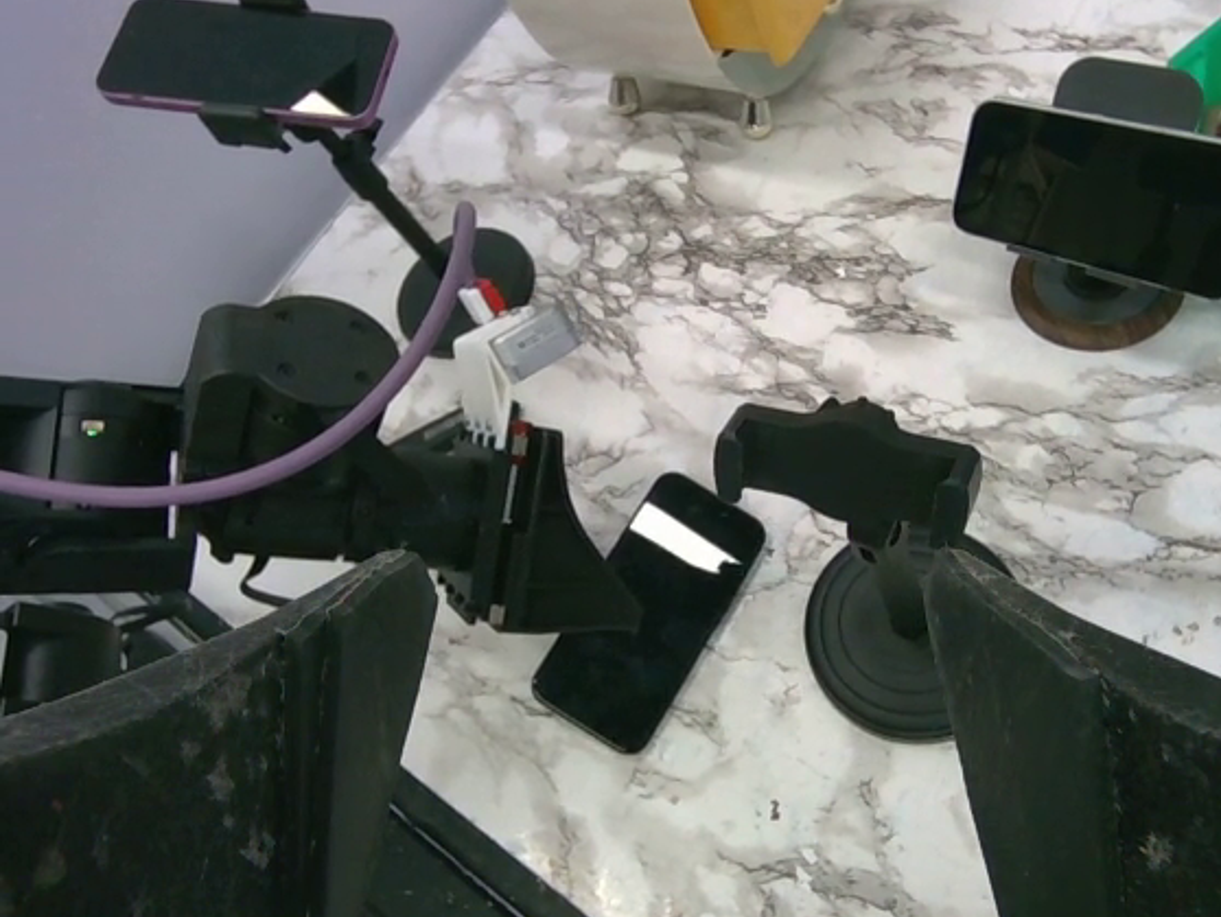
If you faced the camera, which of your ears, right or left, would be nearer to the black phone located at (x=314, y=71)?
Answer:
Right
If this image were split down the middle into two tiles, which tile would lack the black phone, left or right?
Answer:
Right
